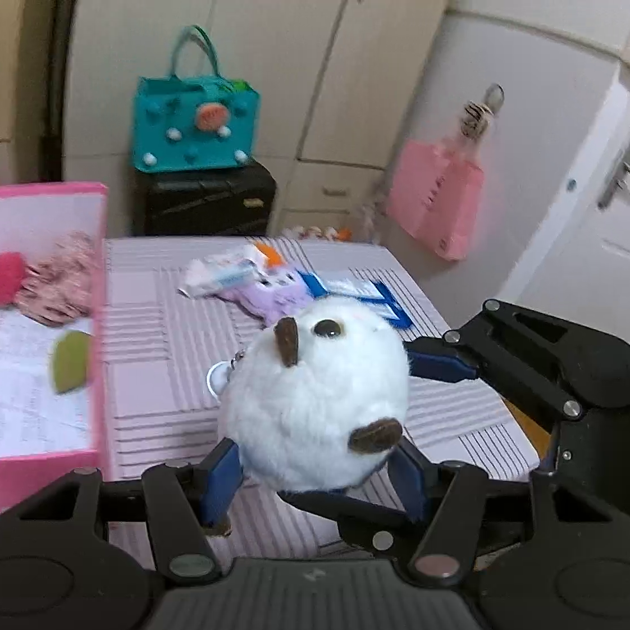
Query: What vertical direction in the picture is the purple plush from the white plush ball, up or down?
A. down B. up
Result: B. up
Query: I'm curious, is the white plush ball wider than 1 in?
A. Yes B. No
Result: A. Yes
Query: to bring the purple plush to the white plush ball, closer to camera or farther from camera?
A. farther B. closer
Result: B. closer
